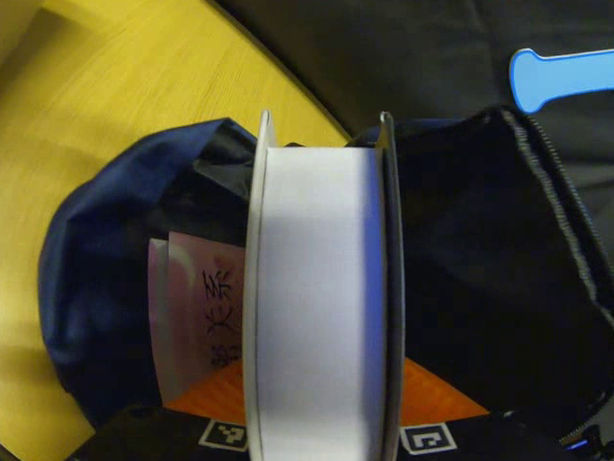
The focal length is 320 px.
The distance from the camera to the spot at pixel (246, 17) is 33.0 cm.
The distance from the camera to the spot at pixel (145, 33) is 21.7 cm.
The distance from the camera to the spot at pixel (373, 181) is 8.7 cm.
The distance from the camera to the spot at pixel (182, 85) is 26.2 cm.
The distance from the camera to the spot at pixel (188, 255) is 21.7 cm.
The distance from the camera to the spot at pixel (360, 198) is 8.6 cm.
